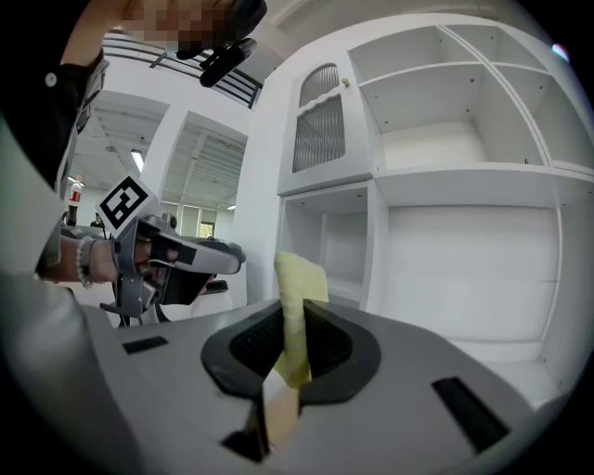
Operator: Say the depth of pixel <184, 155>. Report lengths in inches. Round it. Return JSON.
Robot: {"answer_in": 78}
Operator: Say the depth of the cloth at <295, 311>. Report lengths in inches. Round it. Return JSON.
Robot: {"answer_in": 3}
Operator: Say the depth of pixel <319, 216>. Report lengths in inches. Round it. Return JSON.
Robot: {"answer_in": 23}
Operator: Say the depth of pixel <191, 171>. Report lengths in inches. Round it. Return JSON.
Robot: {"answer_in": 103}
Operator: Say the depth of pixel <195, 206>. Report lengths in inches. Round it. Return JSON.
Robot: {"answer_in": 198}
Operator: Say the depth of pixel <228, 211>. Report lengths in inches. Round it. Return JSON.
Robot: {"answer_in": 243}
